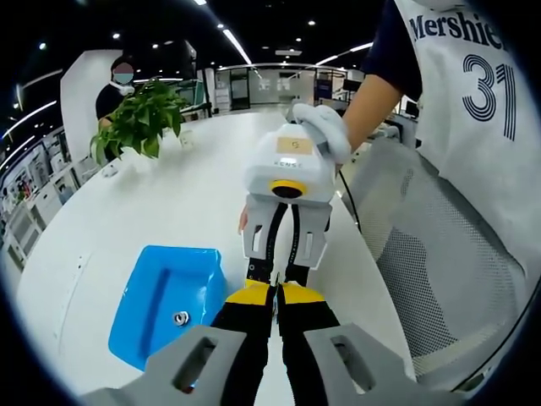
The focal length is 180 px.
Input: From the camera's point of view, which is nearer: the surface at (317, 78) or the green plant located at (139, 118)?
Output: the green plant located at (139, 118)
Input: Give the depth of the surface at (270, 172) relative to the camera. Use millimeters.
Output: 120 millimeters
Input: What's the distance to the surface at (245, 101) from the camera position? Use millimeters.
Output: 5551 millimeters
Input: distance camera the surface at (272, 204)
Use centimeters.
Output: 17.7 centimeters
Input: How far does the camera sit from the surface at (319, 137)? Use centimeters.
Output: 12.7 centimeters
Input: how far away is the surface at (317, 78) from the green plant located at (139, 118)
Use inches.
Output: 255.5 inches
